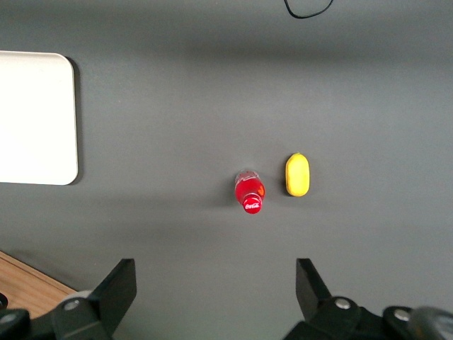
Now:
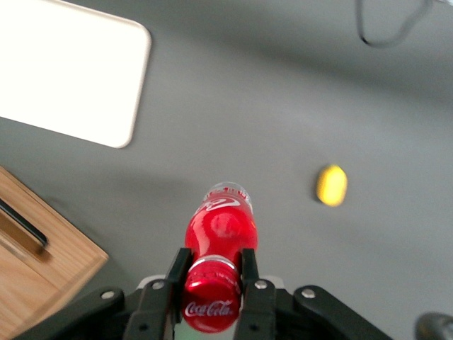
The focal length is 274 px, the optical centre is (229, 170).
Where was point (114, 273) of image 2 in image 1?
hidden
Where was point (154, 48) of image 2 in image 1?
[79, 76]
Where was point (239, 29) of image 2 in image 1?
[160, 35]
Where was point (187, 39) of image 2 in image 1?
[110, 59]
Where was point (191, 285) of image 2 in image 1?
moved
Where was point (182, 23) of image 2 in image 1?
[101, 44]
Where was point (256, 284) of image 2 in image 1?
on the gripper
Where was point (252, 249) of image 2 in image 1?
on the gripper
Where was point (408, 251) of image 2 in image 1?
[402, 227]
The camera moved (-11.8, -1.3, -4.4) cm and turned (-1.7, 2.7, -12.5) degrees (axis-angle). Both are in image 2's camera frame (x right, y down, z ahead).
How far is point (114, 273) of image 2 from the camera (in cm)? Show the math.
Same point in image 1: hidden, so can't triangulate
Depth by eye ≈ 66.6 cm
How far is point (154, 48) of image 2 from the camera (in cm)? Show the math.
Same point in image 1: (79, 76)
Lens distortion: small
Corrected for the turn = (79, 76) rotated by (1.7, -2.7, 12.5) degrees = (86, 31)
Disparity in x = 86 - 154 = -68 px
Pixels from centre = 86 - 229 = -143 px
Depth = (focal length * move right - pixels from centre * move ahead) / disparity = (274 * (-11.8) - (-143) * (-4.4)) / (-68) = (-3233.2 - 629.2) / (-68) = -3862.4 / (-68) = 56.8 cm
